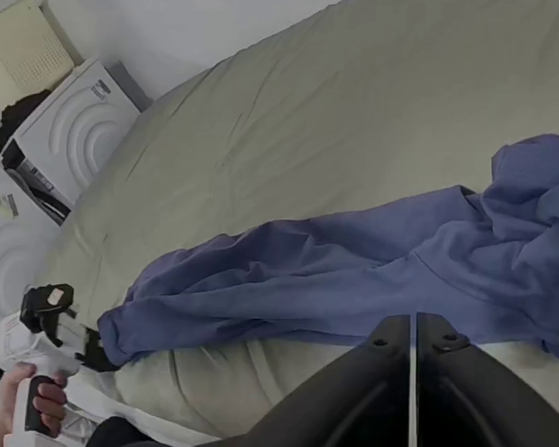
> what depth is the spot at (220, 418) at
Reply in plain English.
Seen from the camera, the spot at (220, 418) lies at a depth of 13.5 in.
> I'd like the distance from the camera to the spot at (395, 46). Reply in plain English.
Along the camera's viewing axis, the spot at (395, 46) is 22.5 in out.
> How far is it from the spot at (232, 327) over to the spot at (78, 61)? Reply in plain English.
Measured in 3D, the distance from the spot at (232, 327) to the spot at (78, 61) is 75.0 in.
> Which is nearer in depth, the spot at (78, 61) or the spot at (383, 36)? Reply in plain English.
In the depth comparison of the spot at (78, 61) and the spot at (383, 36), the closer one is the spot at (383, 36).
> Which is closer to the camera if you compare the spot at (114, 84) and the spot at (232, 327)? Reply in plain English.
Of the spot at (114, 84) and the spot at (232, 327), the camera is closer to the spot at (232, 327).
